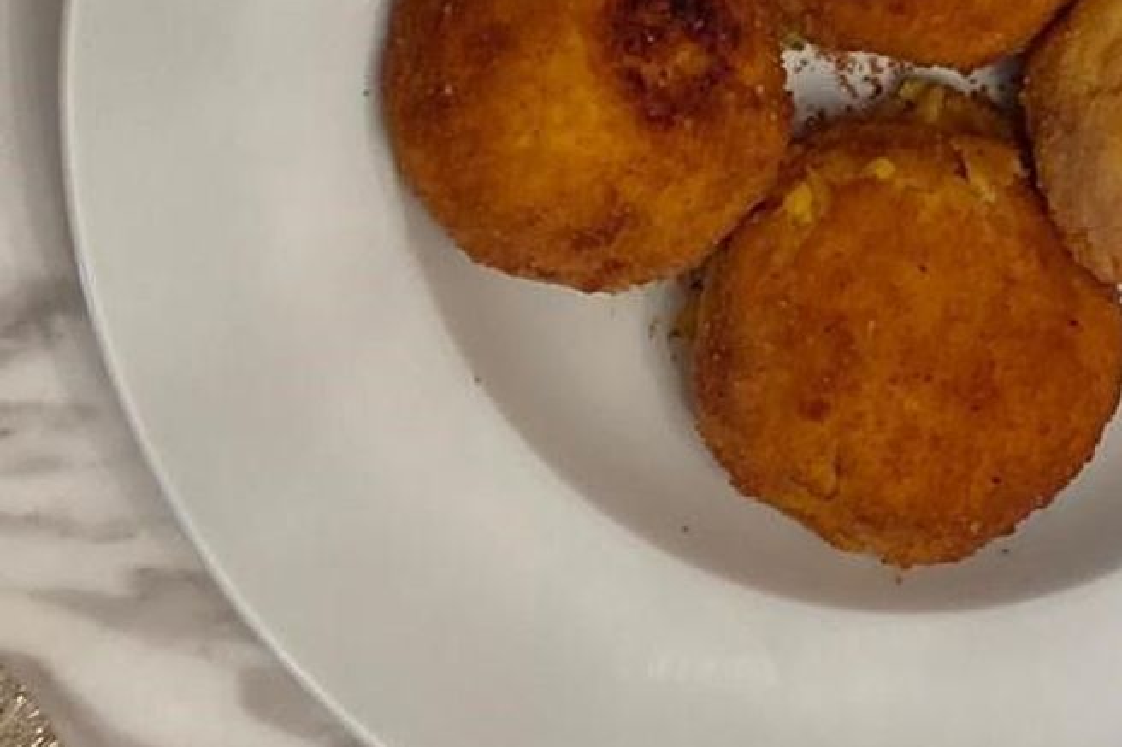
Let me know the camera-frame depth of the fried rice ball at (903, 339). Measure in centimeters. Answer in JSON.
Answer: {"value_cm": 45.6}
